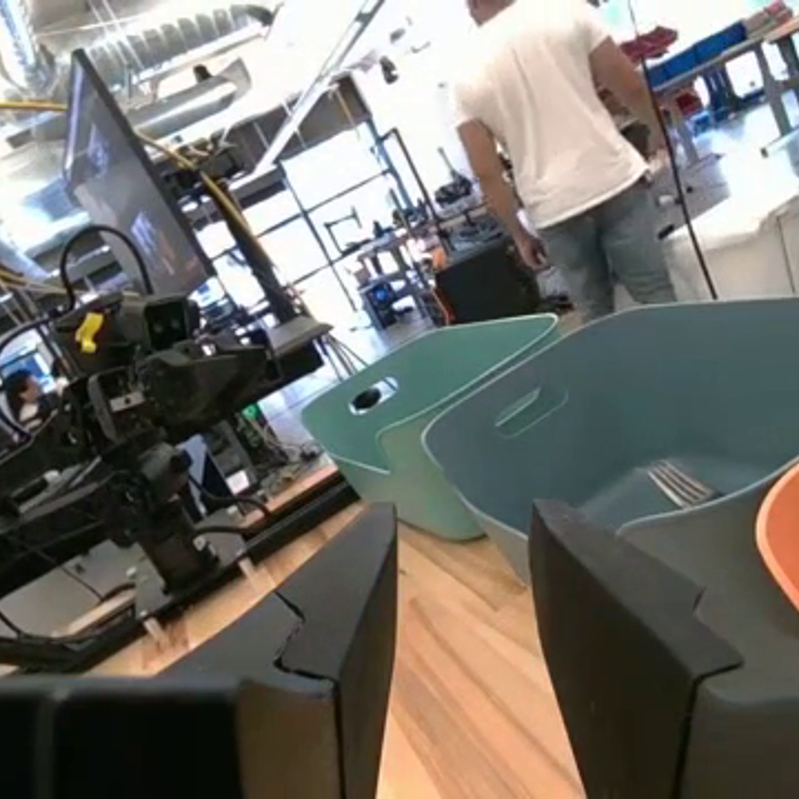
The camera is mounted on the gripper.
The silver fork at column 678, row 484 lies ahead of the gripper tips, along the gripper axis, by 34.3 centimetres.
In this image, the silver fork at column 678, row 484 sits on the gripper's right.
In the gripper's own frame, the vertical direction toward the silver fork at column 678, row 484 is down.
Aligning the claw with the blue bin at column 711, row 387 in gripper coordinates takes 18.6 centimetres right and 9.6 centimetres down.
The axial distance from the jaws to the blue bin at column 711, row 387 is 33.9 centimetres.
